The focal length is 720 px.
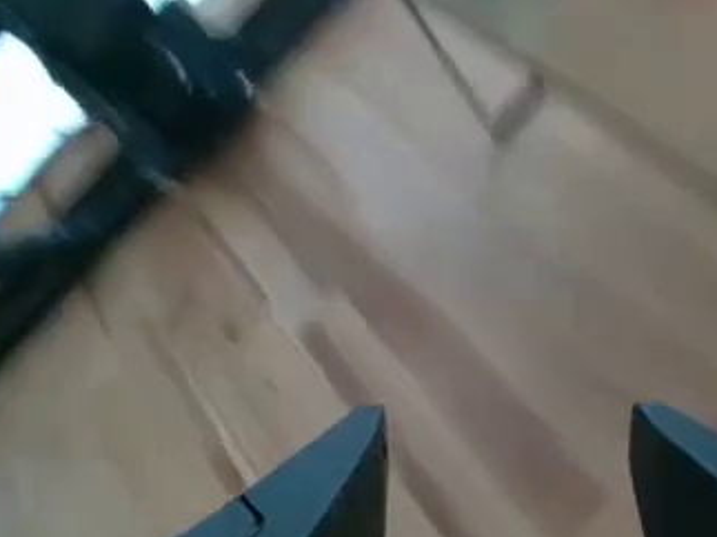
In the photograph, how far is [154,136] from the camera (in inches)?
24.86

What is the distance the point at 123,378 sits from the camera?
592 mm

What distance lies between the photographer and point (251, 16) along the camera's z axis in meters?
0.676

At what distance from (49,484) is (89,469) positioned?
0.043m

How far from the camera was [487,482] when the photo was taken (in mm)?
397

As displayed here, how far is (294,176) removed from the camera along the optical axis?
1.908 ft

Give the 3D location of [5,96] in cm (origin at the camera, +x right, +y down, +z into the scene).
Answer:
(-39.4, -19.3, 87.9)

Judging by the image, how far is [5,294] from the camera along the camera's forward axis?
69.6cm

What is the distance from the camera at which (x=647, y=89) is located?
0.271 m

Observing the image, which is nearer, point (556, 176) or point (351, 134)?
point (556, 176)

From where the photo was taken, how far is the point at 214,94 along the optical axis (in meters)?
0.623

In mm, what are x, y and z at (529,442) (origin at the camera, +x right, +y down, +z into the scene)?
(97, 98, 393)

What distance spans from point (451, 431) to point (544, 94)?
0.237m

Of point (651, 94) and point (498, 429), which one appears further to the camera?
point (498, 429)

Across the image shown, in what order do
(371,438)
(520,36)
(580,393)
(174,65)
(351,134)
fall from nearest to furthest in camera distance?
(371,438)
(520,36)
(580,393)
(351,134)
(174,65)

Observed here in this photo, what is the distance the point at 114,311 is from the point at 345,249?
0.228m

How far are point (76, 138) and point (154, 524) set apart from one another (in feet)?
1.390

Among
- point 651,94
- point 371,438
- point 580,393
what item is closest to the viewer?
point 371,438

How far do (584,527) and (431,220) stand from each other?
0.225 metres

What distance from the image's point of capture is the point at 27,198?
0.773 metres

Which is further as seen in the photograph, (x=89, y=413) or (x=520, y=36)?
(x=89, y=413)

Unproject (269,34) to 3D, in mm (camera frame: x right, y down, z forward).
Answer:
(-74, -202, 650)

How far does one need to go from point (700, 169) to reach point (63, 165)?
2.171 feet
